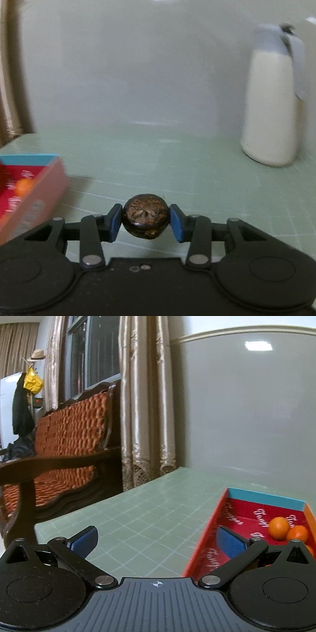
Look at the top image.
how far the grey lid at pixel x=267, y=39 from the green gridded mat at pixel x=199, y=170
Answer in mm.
265 mm.
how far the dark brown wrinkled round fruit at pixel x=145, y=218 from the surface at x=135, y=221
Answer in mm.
7 mm.
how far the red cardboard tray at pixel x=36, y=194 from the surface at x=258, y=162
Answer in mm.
364 mm.
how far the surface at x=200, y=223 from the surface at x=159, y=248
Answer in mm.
105 mm.
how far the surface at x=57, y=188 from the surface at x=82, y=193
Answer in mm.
38 mm.
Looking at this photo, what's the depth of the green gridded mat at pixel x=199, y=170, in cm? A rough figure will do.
30 cm.
